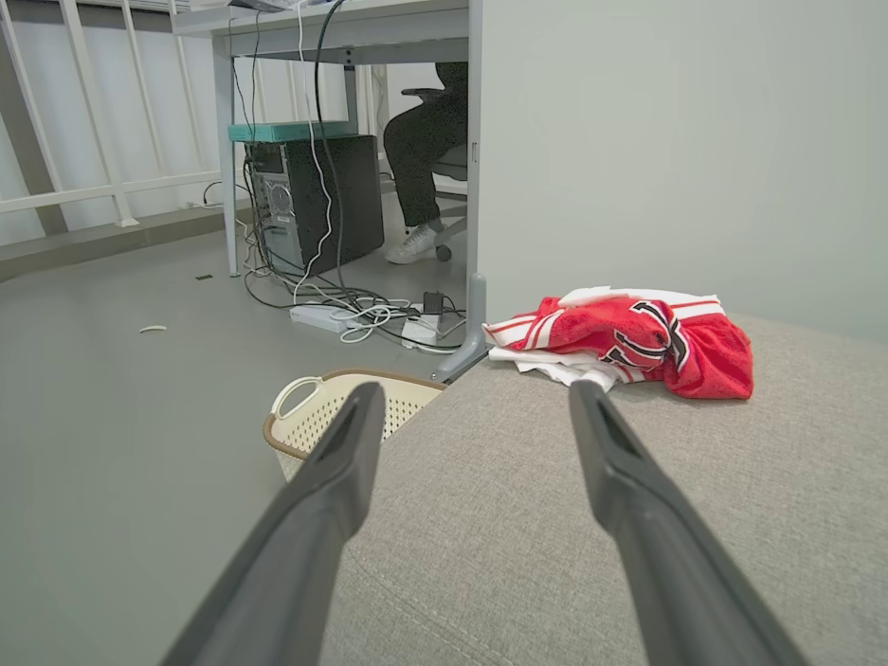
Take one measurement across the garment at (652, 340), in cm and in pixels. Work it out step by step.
True size ~ 20.4 cm
Opposite edges: (497, 323), (750, 352)
Apparent size = sqrt((750 - 497)**2 + (352 - 323)**2) = 255 px
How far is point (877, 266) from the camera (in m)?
0.666
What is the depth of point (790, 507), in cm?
26.1
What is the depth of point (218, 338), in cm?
134.4
